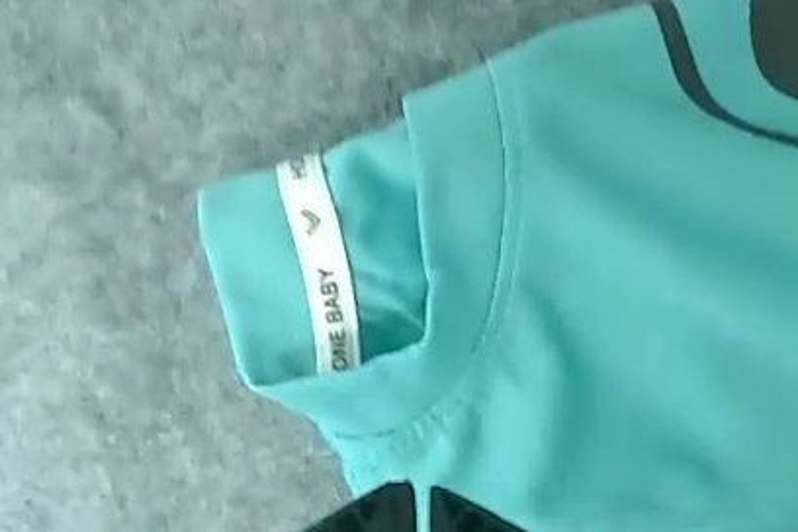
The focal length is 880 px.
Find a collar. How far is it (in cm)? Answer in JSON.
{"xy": [433, 282], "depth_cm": 19.5}
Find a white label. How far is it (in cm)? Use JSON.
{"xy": [317, 265], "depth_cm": 19.3}
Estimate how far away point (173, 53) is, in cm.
20.7
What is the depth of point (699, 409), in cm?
20.8
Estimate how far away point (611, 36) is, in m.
0.195
